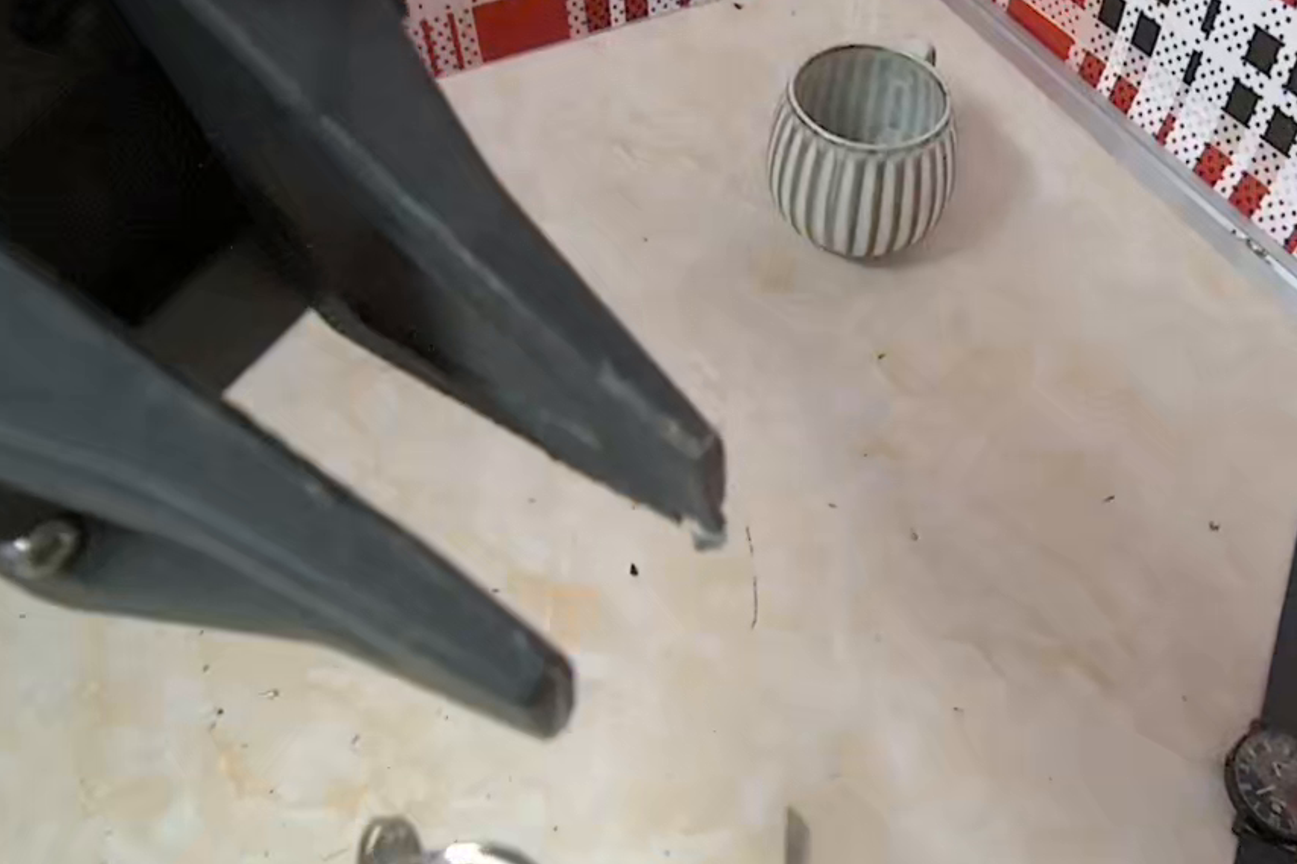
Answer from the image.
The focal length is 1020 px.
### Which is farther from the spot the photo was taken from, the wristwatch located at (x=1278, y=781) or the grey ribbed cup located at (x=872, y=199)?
The grey ribbed cup

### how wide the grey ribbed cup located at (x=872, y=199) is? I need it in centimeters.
9.4 cm

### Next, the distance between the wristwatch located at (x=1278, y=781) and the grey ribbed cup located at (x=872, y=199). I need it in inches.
12.0 in

